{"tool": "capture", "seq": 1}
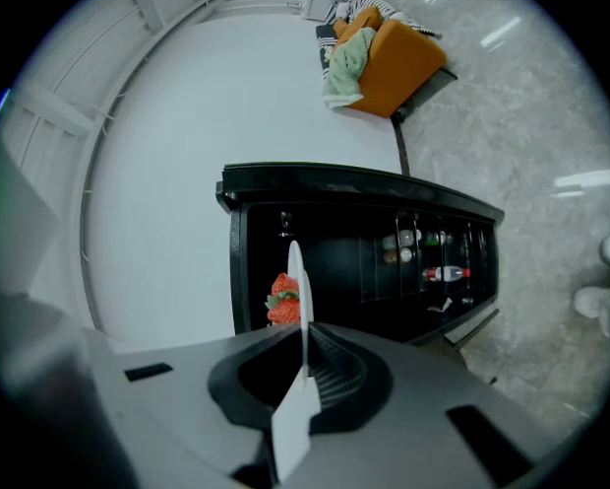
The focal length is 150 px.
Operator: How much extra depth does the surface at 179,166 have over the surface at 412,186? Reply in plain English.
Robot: Roughly 17.2 inches.
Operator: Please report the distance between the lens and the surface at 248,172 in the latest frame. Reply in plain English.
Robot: 8.6 inches.
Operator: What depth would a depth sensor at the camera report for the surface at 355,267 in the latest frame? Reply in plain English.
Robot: The surface at 355,267 in the latest frame sits about 22.7 inches away.
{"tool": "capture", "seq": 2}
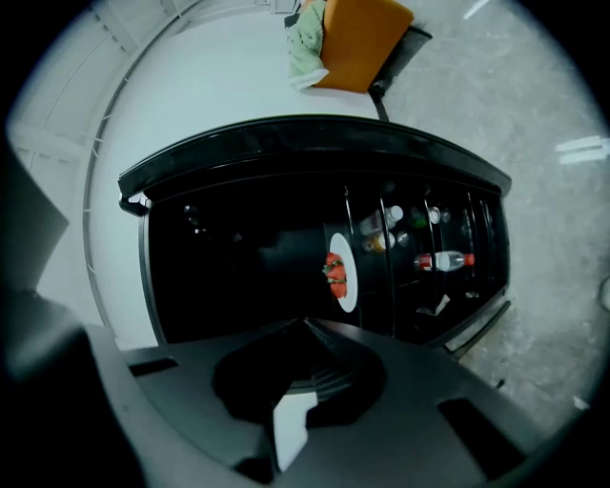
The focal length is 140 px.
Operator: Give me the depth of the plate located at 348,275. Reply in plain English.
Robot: I'd say 10.1 inches.
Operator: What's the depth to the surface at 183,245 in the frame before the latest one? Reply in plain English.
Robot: 28.2 inches from the camera.
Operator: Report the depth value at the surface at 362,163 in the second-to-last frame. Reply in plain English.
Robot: Approximately 35.0 inches.
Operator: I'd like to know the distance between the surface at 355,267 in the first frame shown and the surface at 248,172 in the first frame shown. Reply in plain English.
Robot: My estimate is 19.9 inches.
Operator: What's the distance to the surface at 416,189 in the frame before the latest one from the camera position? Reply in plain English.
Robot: Its depth is about 10.3 inches.
